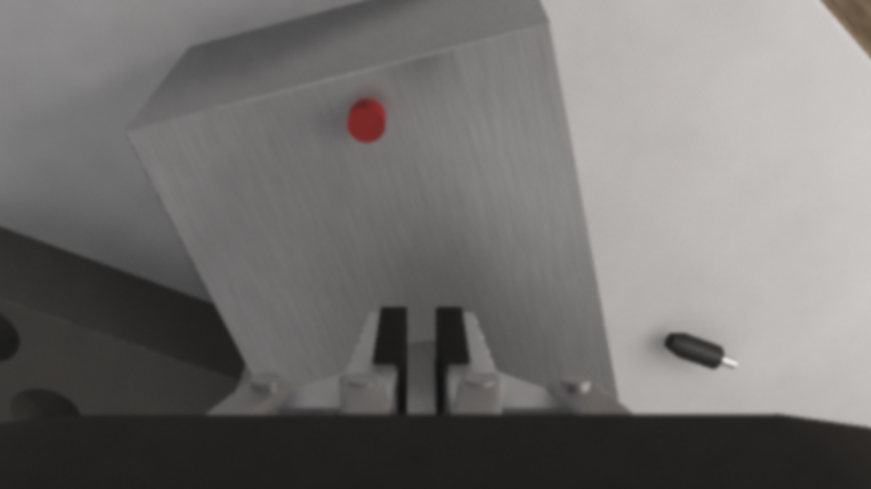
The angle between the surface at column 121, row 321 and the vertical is 0 deg.
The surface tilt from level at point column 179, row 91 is 90 deg.
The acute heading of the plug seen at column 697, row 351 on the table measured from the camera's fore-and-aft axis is 65 deg.
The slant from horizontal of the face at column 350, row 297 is 0 deg.
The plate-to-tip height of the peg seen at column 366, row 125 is 7 mm.
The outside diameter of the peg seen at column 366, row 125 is 11 mm.
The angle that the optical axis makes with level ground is 57 deg.
